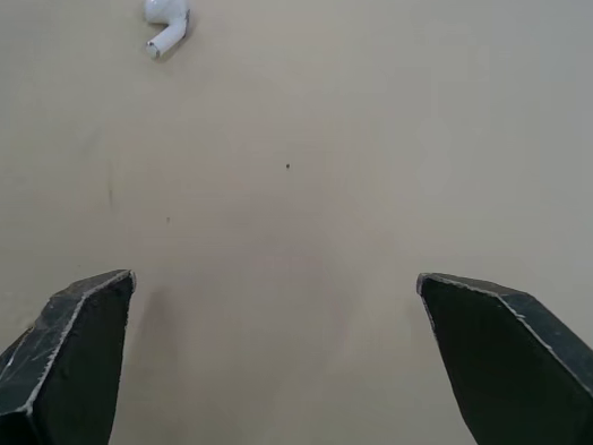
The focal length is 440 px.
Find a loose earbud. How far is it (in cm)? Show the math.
Pixel: (164, 17)
Edge pixels: (149, 23), (189, 20)
Size in pixels = sqrt((189 - 149)^2 + (23 - 20)^2) = 40 px
Physical size ≈ 1.5 cm
Depth = focal length * physical size / size in pixels = 440 * 1.5 / 40 = 16.5 cm
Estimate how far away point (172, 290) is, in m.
0.121
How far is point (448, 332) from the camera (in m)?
0.091
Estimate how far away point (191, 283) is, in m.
0.123
